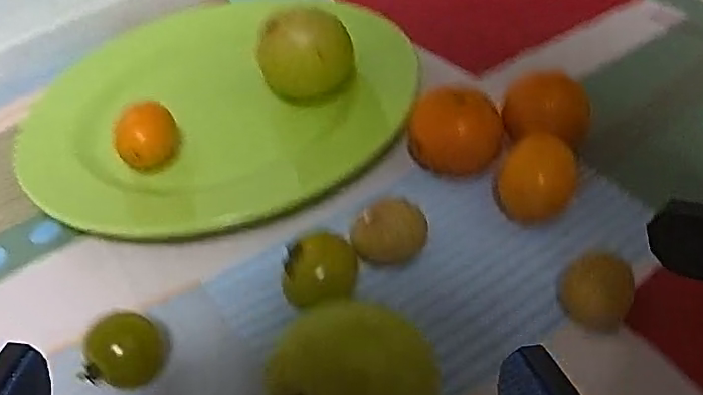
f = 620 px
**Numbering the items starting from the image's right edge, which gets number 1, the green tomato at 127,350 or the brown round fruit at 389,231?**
the brown round fruit

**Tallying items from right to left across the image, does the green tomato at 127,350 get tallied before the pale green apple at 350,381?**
no

